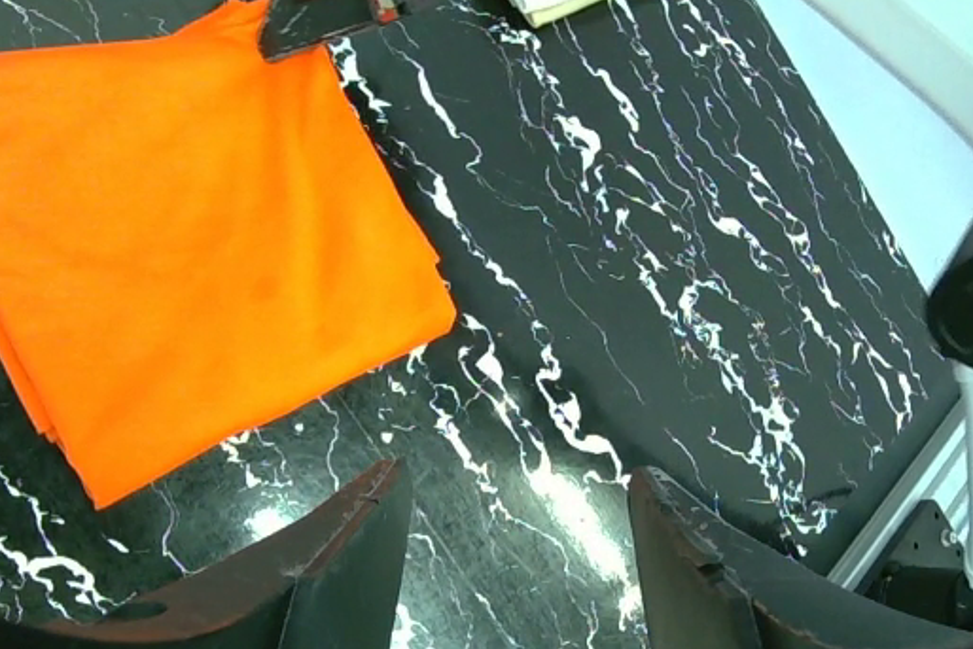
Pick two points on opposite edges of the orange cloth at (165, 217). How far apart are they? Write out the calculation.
Real size: about 20.0 cm
Edge pixels: (78, 45), (268, 420)
Size in the image = sqrt((268 - 78)^2 + (420 - 45)^2) = 420 px
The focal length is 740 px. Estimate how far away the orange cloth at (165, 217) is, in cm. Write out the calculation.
Depth = focal length * real size / size in the image = 740 * 20.0 / 420 = 35.2 cm
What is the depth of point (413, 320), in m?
0.413
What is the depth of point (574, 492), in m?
0.469
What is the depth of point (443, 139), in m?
0.471
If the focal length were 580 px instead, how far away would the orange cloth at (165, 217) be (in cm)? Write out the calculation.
Depth = focal length * real size / size in the image = 580 * 20.0 / 420 = 27.6 cm
